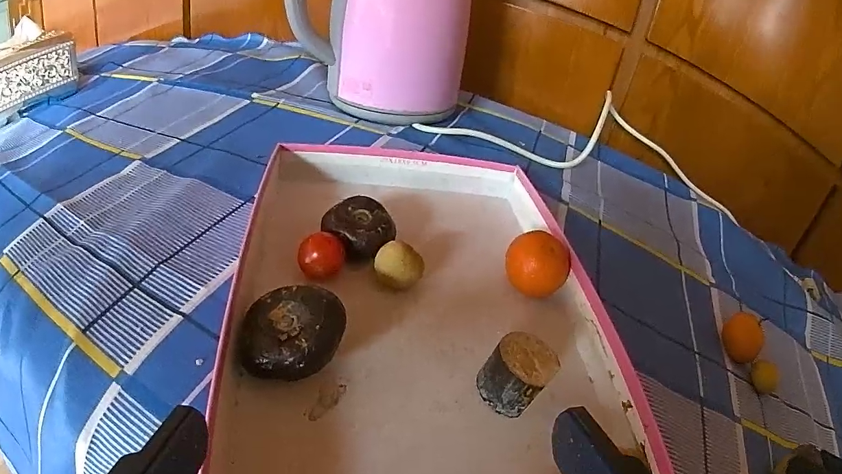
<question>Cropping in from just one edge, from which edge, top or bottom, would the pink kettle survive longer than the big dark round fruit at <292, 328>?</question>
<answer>bottom</answer>
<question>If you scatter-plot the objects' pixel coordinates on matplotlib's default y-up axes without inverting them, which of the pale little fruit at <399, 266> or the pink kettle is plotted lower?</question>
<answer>the pink kettle</answer>
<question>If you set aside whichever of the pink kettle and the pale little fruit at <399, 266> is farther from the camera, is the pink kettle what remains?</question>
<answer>no</answer>
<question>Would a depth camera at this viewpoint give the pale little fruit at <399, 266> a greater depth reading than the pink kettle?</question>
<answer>no</answer>
